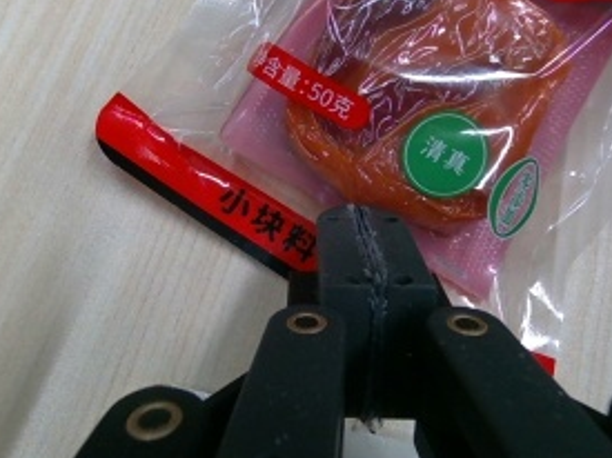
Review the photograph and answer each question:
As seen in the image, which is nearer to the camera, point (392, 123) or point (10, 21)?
point (392, 123)

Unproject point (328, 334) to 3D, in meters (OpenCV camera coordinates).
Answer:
(0.003, 0.015, 0.069)

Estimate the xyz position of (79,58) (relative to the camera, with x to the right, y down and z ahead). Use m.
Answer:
(-0.059, -0.044, 0.125)

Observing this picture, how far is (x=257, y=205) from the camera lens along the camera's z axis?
110 millimetres

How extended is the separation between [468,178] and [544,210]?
0.04 metres

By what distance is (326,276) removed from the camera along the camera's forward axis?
0.248ft

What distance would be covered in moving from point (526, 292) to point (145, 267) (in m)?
0.09

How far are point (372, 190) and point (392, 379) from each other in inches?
1.34

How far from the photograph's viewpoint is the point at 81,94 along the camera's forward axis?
0.398ft

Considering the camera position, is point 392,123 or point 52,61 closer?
point 392,123

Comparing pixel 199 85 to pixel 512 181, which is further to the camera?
pixel 199 85

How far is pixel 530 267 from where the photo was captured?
12.0 centimetres

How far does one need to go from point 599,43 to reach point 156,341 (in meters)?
0.12

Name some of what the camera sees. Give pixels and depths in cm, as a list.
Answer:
- packet (421, 94): 10.1 cm

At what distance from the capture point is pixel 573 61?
0.10 m

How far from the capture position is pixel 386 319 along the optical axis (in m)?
0.07

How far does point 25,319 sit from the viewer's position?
0.338 ft

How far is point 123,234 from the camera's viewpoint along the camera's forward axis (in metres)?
0.11
